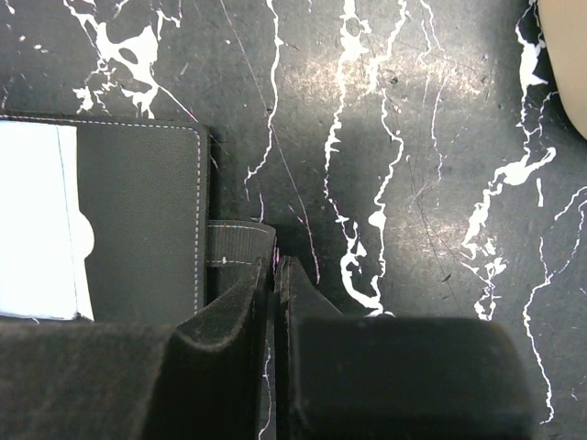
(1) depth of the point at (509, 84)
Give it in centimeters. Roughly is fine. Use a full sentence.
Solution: From the viewpoint of this photo, the point at (509, 84) is 13 centimeters away.
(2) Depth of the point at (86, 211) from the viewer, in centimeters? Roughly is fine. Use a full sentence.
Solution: Relative to the camera, the point at (86, 211) sits at a depth of 16 centimeters.
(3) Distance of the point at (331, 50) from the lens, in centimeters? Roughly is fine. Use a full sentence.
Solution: Seen from the camera, the point at (331, 50) lies at a depth of 14 centimeters.
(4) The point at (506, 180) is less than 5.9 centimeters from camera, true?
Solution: no
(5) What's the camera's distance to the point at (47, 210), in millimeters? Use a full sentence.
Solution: Relative to the camera, the point at (47, 210) sits at a depth of 162 millimeters.
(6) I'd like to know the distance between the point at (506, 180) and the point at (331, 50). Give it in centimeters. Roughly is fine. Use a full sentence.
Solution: The point at (506, 180) and the point at (331, 50) are 9 centimeters apart.
